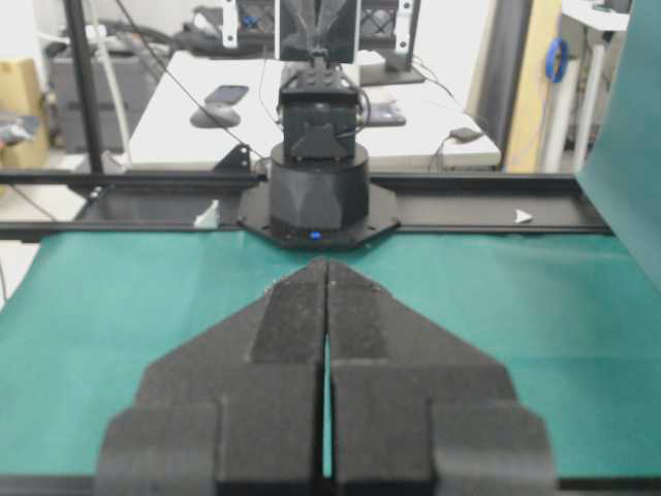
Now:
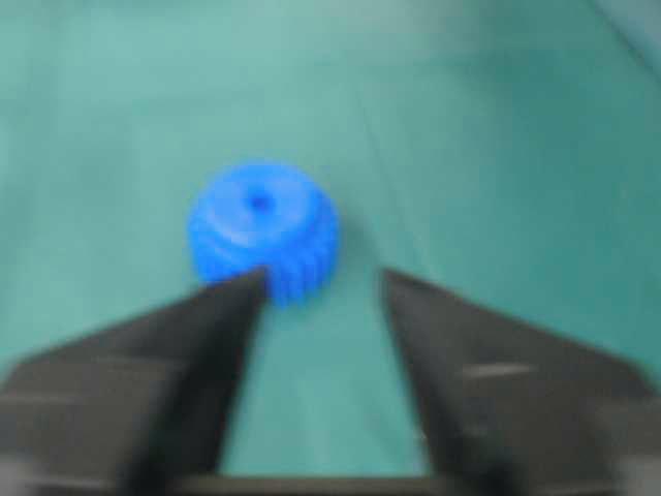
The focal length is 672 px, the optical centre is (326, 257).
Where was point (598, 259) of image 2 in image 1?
out of view
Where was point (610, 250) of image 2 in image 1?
out of view
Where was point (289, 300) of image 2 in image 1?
out of view
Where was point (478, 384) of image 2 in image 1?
on the gripper
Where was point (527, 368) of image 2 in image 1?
on the gripper
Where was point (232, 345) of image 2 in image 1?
on the gripper
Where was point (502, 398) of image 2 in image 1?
on the gripper
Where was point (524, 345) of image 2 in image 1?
on the gripper
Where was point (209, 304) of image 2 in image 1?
on the gripper
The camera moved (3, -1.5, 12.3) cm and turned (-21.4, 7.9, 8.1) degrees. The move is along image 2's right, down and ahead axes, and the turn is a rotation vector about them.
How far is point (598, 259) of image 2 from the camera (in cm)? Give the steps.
Match in image 1: out of view, so can't triangulate
Estimated depth ≈ 37.9 cm
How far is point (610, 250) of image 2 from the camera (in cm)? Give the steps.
Match in image 1: out of view, so can't triangulate
Estimated depth ≈ 38.3 cm
